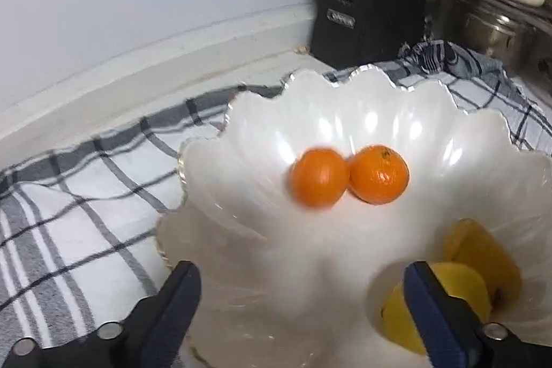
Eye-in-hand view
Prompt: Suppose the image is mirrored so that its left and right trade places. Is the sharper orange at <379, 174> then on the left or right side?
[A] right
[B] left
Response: B

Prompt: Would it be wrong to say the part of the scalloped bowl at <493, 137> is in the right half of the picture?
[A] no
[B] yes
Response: A

